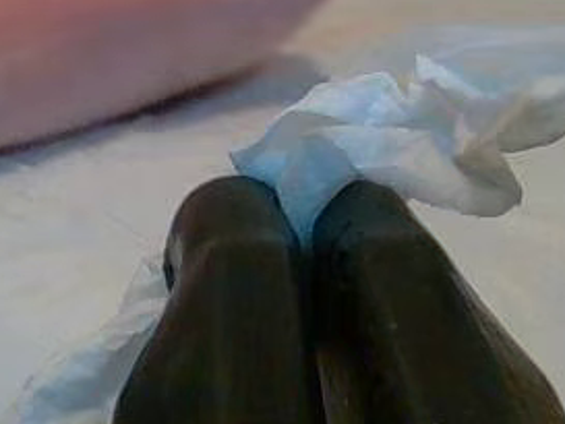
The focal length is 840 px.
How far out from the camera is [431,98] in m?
0.102

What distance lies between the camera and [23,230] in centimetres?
45.9

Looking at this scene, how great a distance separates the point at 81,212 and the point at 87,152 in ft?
0.249

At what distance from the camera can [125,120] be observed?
0.581m

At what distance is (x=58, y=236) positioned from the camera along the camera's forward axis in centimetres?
45.3

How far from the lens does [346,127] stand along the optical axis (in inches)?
3.84

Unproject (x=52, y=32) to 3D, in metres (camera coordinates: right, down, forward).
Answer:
(-0.138, -0.108, 0.493)

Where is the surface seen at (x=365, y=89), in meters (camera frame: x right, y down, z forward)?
(0.010, -0.015, 0.103)

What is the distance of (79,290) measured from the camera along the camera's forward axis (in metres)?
0.409

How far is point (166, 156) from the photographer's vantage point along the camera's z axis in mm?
536

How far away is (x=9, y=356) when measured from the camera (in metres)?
0.374

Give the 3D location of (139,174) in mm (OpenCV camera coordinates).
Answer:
(-88, -23, 513)

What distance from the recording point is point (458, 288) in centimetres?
7.3
